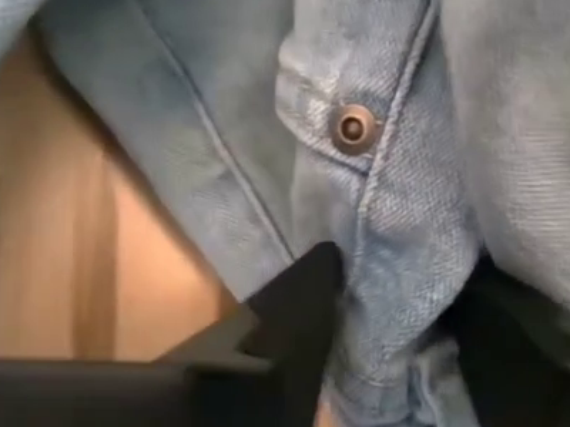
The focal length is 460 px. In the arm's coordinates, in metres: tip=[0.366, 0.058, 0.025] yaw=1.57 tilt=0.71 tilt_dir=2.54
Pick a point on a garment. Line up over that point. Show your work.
Garment: at (388, 195)
Spot straight below the gripper: (392, 274)
Gap right in the image ~ -0.014 m
Gap up in the image ~ 0.013 m
Image right, in the arm's axes = (cos(yaw), sin(yaw)) = (cos(1.57), sin(1.57)) = (0.001, 1.000)
Image up, in the arm's axes = (-sin(yaw), cos(yaw)) = (-1.000, 0.001)
Move = gap right * image right + gap up * image up = -0.014 * (0.001, 1.000) + 0.013 * (-1.000, 0.001) = (-0.013, -0.014) m
Goal = tip + move = (0.366, 0.058) + (-0.013, -0.014) = (0.353, 0.044) m
Length of the move = sqrt((-0.013)**2 + (-0.014)**2) = 0.019 m
Already lined up (within 0.02 m)? 0.019 < 0.02, so yes
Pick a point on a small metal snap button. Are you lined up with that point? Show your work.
Small metal snap button: at (354, 127)
Spot straight below the gripper: (392, 274)
Gap right in the image ~ -0.020 m
Gap up in the image ~ 0.027 m
Image right, in the arm's axes = (cos(yaw), sin(yaw)) = (cos(1.57), sin(1.57)) = (0.001, 1.000)
Image up, in the arm's axes = (-sin(yaw), cos(yaw)) = (-1.000, 0.001)
Move = gap right * image right + gap up * image up = -0.020 * (0.001, 1.000) + 0.027 * (-1.000, 0.001) = (-0.027, -0.020) m
Goal = tip + move = (0.366, 0.058) + (-0.027, -0.020) = (0.339, 0.038) m
Length of the move = sqrt((-0.027)**2 + (-0.020)**2) = 0.034 m
Lined up (within 0.02 m)? 0.034 >= 0.02, so no
